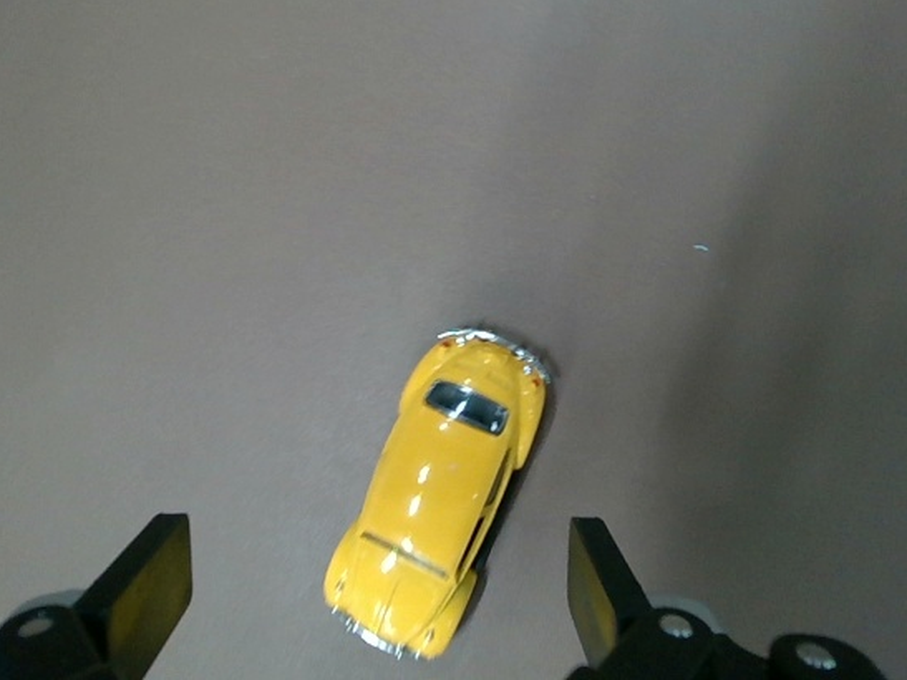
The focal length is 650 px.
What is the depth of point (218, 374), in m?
0.245
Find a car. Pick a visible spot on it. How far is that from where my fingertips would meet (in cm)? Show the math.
Where the fingertips would meet: pixel (382, 532), depth ≈ 16.4 cm
Car: pixel (402, 576), depth ≈ 19.3 cm
Ahead = object depth - fingertip depth = 19.3 - 16.4 = 2.9 cm
Right of the fingertips ≈ 0.4 cm
Down from the fingertips ≈ 2.4 cm
Total distance = √(ahead² + right² + down²) = √(2.9² + 0.4² + 2.4²) = 3.8 cm
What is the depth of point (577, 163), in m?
0.224
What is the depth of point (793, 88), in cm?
21.2
